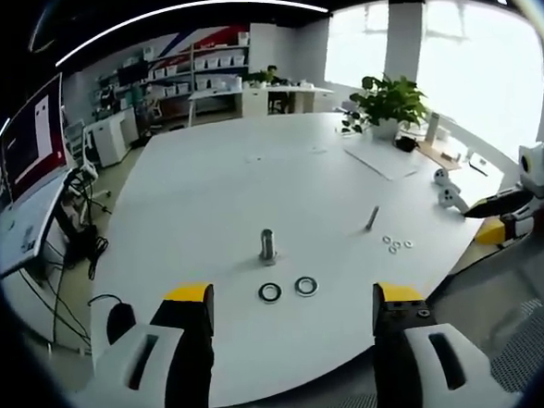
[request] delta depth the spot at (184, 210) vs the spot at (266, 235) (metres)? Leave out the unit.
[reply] 0.150
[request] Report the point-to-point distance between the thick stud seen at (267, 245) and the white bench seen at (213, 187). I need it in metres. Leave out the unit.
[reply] 0.285
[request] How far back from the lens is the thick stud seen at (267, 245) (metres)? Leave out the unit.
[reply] 0.294
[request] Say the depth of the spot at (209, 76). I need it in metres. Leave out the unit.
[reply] 4.437
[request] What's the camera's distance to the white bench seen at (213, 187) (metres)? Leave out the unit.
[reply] 0.510
